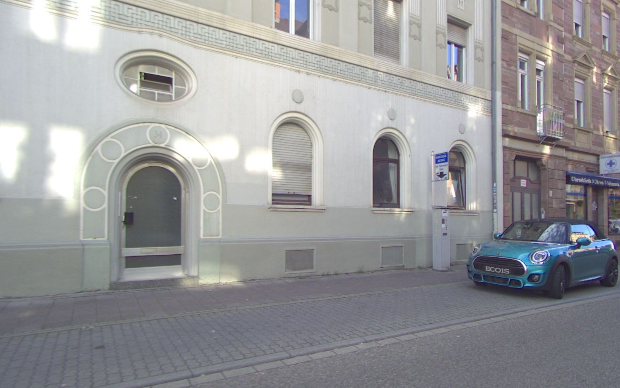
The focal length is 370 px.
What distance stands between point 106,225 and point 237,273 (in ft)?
8.68

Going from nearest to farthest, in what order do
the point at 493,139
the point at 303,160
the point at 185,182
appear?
1. the point at 185,182
2. the point at 303,160
3. the point at 493,139

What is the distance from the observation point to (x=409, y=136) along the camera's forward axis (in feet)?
35.2

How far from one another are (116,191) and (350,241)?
5.36 metres

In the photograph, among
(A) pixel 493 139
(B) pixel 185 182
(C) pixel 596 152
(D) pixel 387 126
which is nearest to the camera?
(B) pixel 185 182

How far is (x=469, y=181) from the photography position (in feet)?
39.9

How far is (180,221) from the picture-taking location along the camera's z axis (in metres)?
7.67

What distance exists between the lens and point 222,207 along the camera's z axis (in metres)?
7.84

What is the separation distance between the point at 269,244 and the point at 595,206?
1594cm

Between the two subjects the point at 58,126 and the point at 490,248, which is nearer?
the point at 58,126

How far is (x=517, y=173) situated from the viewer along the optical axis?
13.8m

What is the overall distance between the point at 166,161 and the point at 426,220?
23.8 feet

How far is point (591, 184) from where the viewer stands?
54.4 ft

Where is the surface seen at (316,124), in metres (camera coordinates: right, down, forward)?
(0.15, -1.61, 9.14)

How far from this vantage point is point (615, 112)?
17.7 metres

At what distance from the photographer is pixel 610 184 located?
18.1 metres

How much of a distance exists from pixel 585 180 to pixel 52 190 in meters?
18.3

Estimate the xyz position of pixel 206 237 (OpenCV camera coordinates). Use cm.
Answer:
(-212, 85, 761)

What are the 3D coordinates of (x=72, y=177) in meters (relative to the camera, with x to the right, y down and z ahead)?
(-4.13, -0.27, 6.52)

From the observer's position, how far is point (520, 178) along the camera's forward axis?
536 inches

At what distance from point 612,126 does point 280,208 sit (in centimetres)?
1750

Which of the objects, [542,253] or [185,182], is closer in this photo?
[542,253]

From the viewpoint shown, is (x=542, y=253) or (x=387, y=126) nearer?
(x=542, y=253)
